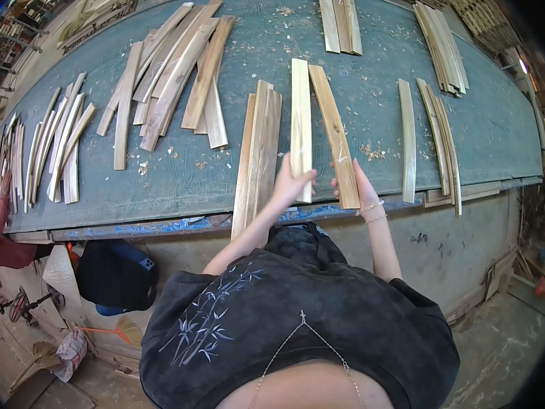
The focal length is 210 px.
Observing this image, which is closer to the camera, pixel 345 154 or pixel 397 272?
pixel 397 272

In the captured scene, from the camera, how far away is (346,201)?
40.2 centimetres

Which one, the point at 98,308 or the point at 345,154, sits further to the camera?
the point at 98,308

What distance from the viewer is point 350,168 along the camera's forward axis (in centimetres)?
42.4

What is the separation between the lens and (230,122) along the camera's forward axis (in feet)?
1.704

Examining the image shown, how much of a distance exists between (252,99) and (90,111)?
0.559 metres

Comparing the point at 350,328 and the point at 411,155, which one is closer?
the point at 350,328

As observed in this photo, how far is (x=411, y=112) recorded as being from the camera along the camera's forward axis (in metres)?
0.506

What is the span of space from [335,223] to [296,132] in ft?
3.362

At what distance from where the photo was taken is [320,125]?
1.735 feet

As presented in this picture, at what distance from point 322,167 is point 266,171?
15.6cm

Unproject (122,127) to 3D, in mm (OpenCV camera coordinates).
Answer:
(-436, -230, 469)

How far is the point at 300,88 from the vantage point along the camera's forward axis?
466 mm

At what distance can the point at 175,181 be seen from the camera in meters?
0.515

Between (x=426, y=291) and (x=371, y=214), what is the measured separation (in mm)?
1749

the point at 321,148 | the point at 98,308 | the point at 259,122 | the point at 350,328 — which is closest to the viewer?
the point at 350,328

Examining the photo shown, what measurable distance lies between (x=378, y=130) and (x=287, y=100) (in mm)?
283

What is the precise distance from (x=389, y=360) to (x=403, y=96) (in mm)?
695

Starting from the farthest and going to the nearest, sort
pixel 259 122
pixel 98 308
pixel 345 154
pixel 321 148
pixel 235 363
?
pixel 98 308, pixel 321 148, pixel 259 122, pixel 345 154, pixel 235 363

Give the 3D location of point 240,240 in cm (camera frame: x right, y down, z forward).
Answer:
(-5.9, 6.6, 37.7)

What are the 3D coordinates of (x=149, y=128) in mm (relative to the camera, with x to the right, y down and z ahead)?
(-330, -210, 473)

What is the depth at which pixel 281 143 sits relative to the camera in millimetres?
514

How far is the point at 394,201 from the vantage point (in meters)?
0.579
